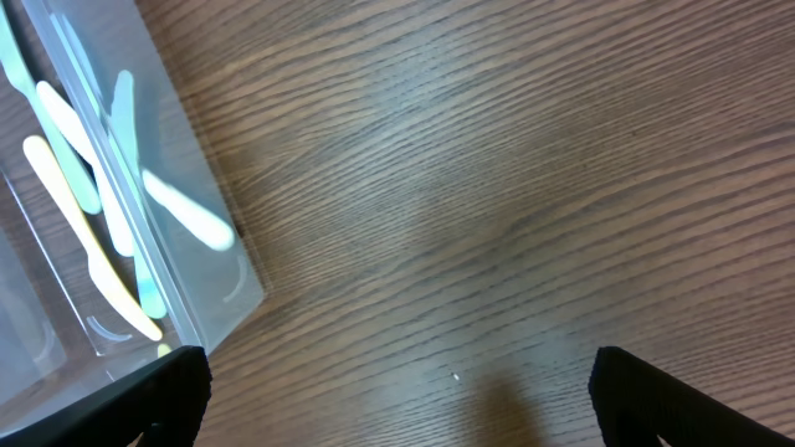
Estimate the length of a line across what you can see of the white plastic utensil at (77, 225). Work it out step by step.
Physical size ≈ 17.0 cm
Edges: (25, 139), (145, 336)
Apparent size = √((145 − 25)² + (336 − 139)²) = 231 px
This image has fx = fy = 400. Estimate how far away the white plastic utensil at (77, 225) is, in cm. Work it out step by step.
Distance = focal length × physical size / apparent size = 400 × 17.0 / 231 = 29.4 cm
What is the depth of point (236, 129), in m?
0.278
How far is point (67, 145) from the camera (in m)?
0.284
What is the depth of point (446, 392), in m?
0.286
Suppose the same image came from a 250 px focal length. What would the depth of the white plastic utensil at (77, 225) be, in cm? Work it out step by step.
Distance = focal length × physical size / apparent size = 250 × 17.0 / 231 = 18.4 cm
